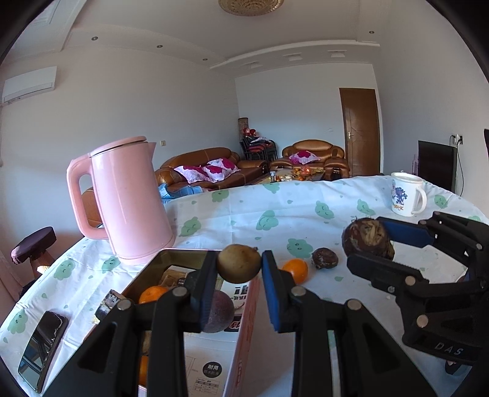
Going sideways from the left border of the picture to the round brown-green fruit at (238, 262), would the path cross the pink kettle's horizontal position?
Yes.
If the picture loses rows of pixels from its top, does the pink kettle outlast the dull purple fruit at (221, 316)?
No.
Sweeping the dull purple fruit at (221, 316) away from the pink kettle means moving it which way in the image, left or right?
Right.
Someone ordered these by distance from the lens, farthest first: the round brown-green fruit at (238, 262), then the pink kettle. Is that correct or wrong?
Wrong.
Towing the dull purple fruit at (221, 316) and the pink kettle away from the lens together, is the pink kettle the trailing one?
No.
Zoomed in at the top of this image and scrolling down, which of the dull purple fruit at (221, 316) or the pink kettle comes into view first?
The pink kettle.
